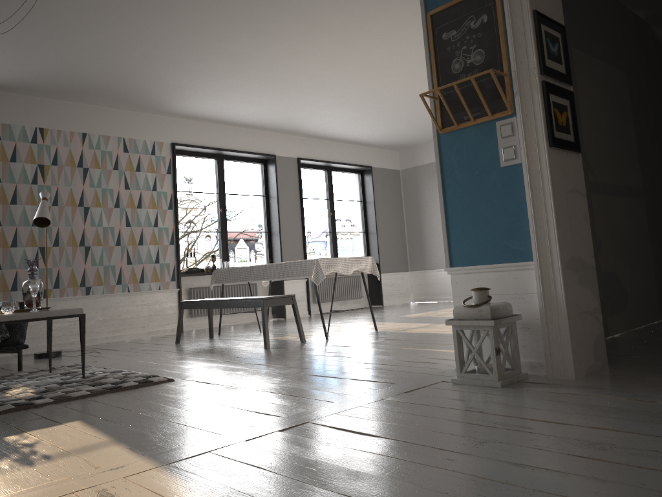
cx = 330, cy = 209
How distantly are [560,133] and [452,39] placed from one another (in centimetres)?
87

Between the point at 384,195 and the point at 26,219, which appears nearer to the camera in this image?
the point at 26,219

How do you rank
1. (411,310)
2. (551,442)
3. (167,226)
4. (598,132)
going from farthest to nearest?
(411,310) > (167,226) > (598,132) > (551,442)

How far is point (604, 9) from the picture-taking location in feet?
16.9

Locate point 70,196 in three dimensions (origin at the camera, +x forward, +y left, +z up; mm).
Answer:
(6975, 3181, 158)

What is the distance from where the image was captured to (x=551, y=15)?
10.6 ft

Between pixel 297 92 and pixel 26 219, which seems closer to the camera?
pixel 26 219

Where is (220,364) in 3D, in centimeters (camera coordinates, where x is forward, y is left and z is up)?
(439, 85, -118)

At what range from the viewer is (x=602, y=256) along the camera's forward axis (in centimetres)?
436

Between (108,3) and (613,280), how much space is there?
183 inches

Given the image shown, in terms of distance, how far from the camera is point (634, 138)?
5.22 meters

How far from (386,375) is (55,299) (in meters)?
4.87

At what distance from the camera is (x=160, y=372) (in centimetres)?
416

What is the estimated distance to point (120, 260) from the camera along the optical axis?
23.9ft

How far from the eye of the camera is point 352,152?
10.6m

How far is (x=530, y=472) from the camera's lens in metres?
1.62

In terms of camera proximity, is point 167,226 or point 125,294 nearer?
point 125,294

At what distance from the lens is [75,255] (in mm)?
6924

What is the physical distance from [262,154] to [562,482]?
7.88 metres

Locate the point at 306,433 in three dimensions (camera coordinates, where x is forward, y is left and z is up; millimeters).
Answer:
(2221, 94, -871)

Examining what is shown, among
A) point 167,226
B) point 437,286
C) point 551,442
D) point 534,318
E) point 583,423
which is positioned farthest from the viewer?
point 437,286

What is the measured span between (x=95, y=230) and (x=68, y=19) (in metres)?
2.93

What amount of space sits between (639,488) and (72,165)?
697cm
